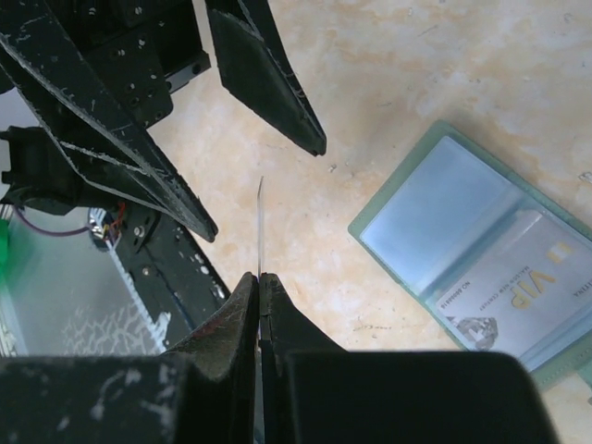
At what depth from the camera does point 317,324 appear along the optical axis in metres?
0.343

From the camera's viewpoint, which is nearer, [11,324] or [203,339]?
[203,339]

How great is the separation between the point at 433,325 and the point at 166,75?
0.773 ft

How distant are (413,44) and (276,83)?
6.64 inches

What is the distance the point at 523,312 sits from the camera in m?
0.243

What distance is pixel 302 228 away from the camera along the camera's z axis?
1.167 feet

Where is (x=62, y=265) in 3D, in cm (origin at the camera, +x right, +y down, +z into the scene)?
(-37.9, 7.0, 62.4)

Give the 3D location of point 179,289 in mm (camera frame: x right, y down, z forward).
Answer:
(-132, 76, 447)

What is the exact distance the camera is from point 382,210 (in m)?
0.299

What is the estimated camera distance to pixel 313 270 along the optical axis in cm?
34.7

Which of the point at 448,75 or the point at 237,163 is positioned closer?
the point at 448,75

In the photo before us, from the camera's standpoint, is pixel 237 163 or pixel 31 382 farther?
pixel 237 163

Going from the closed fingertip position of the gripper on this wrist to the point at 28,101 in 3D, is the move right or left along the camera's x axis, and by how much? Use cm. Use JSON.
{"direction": "left", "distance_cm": 9.2}

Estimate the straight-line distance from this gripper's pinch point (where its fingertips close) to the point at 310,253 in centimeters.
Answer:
20.3

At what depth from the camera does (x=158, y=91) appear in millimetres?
196

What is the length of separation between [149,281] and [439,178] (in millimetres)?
360

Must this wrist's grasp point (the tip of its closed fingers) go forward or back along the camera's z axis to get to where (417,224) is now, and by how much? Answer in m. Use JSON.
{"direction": "forward", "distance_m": 0.135}

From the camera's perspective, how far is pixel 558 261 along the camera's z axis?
0.234 meters

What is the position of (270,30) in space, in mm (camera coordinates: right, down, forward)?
(-11, -83, 172)

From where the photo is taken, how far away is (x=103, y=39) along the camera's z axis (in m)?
0.163

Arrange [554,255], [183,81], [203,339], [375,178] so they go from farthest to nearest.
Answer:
[375,178] > [554,255] > [183,81] > [203,339]

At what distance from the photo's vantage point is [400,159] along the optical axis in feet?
0.997

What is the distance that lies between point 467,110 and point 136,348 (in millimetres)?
449

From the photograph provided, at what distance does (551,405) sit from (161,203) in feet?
0.825

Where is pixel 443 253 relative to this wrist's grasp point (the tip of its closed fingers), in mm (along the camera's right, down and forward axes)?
(111, 0, 125)

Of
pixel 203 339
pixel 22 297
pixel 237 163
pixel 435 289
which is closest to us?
pixel 203 339

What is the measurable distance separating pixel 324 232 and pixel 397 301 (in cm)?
8.2
